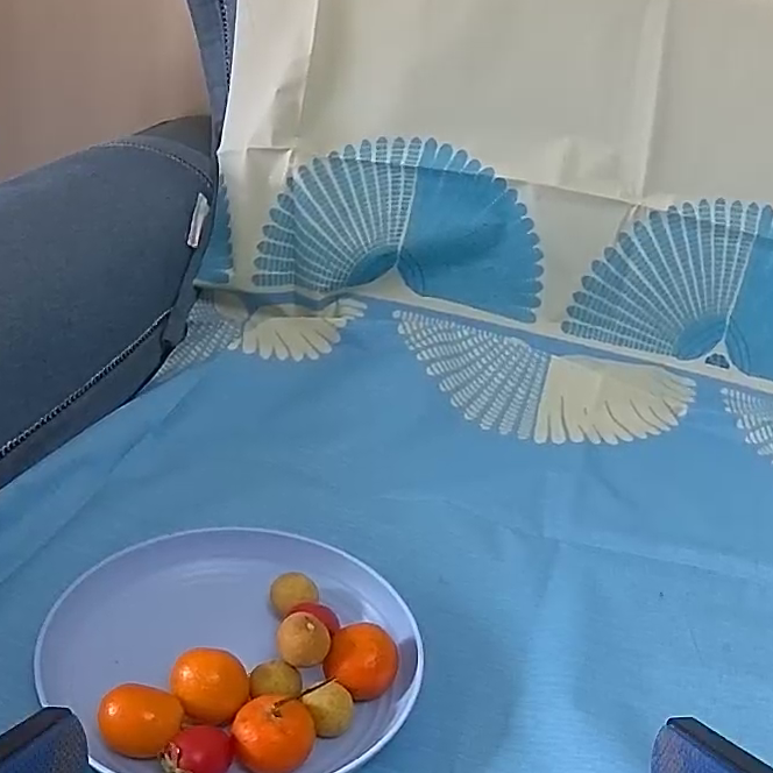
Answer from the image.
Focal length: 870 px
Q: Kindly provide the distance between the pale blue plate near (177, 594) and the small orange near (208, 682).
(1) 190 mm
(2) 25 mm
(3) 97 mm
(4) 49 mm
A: (3) 97 mm
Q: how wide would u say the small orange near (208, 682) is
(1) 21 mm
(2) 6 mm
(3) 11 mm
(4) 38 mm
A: (4) 38 mm
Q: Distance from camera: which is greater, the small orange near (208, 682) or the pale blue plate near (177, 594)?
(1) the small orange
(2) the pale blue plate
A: (2) the pale blue plate
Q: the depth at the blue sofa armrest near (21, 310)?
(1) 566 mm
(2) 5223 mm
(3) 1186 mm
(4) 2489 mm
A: (1) 566 mm
